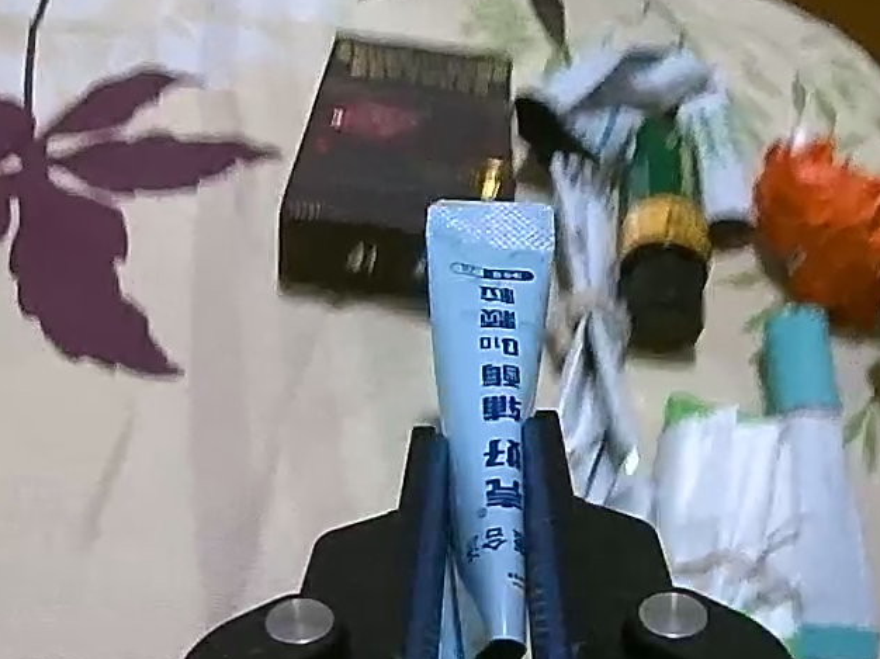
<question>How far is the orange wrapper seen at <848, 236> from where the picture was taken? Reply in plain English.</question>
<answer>Depth: 213 mm.</answer>
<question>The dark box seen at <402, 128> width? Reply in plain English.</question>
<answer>Probably around 53 mm.</answer>
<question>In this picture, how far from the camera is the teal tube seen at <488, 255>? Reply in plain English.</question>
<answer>About 144 mm.</answer>
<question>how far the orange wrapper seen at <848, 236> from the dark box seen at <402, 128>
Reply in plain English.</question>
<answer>Straight line: 120 mm.</answer>
